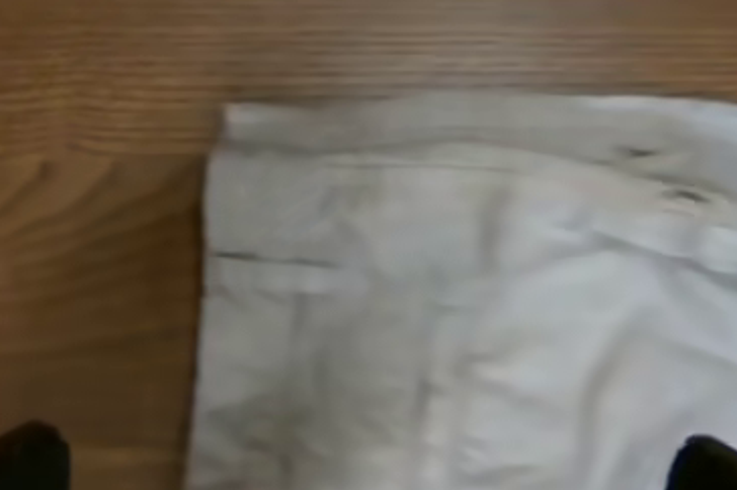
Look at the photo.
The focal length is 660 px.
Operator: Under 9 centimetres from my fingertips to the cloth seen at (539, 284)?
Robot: No.
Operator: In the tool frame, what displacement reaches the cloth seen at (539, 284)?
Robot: Right: 7.1 centimetres, down: 7.3 centimetres and forward: 17.1 centimetres.
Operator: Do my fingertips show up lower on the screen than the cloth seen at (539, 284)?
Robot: Yes.
